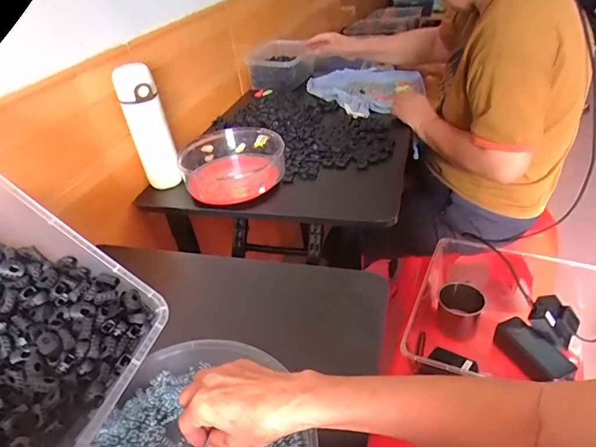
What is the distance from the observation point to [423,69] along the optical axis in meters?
1.361

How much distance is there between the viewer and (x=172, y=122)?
1336mm

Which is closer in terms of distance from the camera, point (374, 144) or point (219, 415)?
point (219, 415)

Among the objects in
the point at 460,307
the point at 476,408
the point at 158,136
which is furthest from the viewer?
the point at 460,307

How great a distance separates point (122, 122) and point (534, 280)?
4.184ft

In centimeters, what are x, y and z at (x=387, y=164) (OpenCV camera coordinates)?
(17.9, -11.9, 84.0)

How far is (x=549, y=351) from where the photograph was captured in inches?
28.53

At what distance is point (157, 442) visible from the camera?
1.335 feet

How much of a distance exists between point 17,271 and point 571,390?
0.510m

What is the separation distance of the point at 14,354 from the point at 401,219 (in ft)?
2.755

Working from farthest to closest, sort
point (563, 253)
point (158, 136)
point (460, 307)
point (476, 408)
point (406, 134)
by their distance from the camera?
point (563, 253) → point (406, 134) → point (460, 307) → point (158, 136) → point (476, 408)

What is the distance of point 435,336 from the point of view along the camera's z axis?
825 mm

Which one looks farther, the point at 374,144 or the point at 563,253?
the point at 563,253

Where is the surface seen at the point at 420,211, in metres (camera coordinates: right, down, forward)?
(0.297, -0.029, 1.016)

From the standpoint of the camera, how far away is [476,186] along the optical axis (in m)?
0.935

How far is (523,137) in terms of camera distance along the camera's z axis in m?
0.917

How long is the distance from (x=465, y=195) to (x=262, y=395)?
2.537ft

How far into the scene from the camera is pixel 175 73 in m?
1.212

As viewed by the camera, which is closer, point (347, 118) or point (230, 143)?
point (230, 143)

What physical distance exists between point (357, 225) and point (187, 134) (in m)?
0.867

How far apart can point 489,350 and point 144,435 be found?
653 millimetres

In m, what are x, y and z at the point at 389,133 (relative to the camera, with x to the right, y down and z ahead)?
(0.204, -0.202, 0.932)

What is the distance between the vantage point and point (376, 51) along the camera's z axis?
4.276 ft
